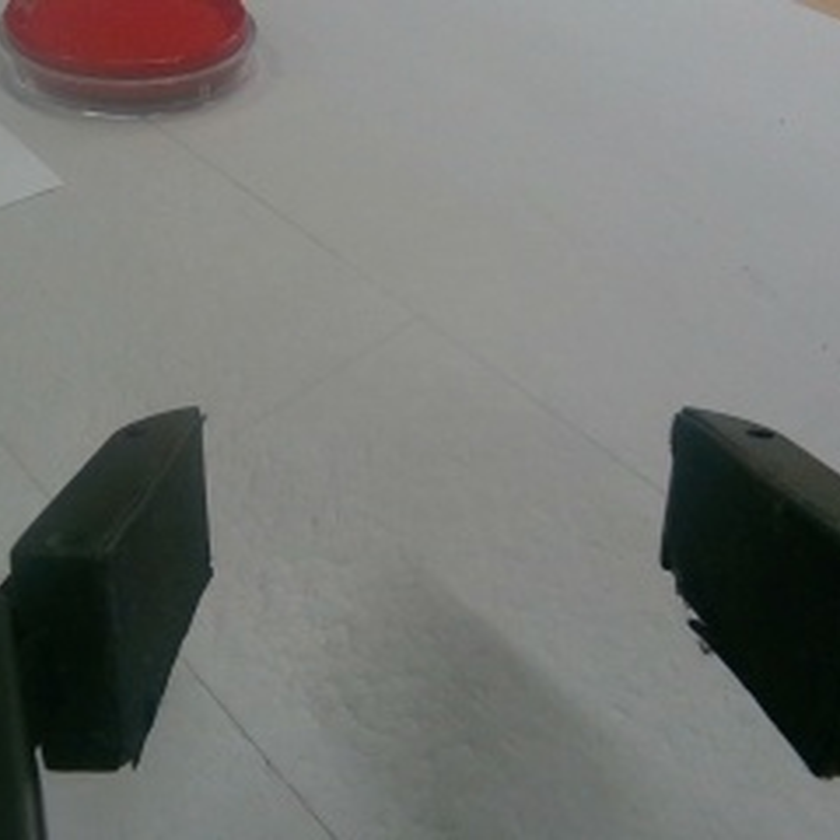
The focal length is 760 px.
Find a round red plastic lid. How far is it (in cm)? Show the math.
Pixel: (106, 40)
Edges: (12, 40), (246, 40)
Size in pixels = 246 - 12 = 234 px
Real size ≈ 7.0 cm
Distance from the camera = focal length * real size / size in pixels = 760 * 7.0 / 234 = 22.7 cm
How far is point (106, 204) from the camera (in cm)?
20.1
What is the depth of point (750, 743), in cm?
12.4
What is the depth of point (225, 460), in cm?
15.1
